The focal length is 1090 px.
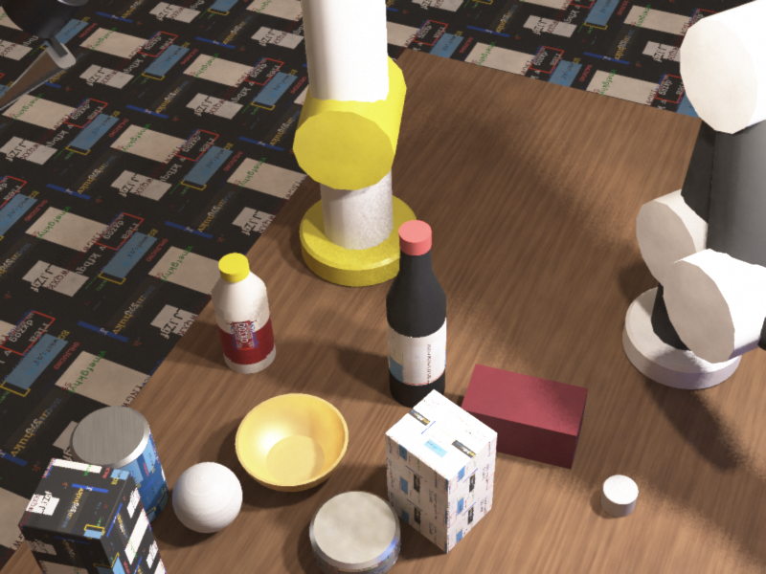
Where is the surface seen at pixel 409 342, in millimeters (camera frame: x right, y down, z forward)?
(26, 55, 1083)

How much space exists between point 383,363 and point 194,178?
1584mm

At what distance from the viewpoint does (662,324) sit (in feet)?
3.792

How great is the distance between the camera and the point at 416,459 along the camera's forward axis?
0.970 meters

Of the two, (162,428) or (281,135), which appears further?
(281,135)

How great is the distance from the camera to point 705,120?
3.079 feet

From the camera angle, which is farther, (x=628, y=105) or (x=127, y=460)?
(x=628, y=105)

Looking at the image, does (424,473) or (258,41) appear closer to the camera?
(424,473)

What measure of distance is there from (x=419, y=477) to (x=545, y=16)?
7.786 feet

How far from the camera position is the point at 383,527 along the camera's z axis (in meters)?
1.021

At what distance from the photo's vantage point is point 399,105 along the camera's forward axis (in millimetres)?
1187

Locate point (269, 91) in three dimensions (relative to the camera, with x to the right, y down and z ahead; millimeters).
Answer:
(-303, -523, 2916)

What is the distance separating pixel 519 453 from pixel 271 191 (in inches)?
64.14

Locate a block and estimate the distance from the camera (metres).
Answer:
(528, 413), 1.080 metres

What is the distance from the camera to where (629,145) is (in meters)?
1.449

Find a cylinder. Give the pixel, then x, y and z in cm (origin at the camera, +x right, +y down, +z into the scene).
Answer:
(619, 496), at (22.7, 20.1, 104.9)

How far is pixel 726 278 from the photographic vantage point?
36.17 inches

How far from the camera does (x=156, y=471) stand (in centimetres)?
104.4

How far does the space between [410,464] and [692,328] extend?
0.280 meters
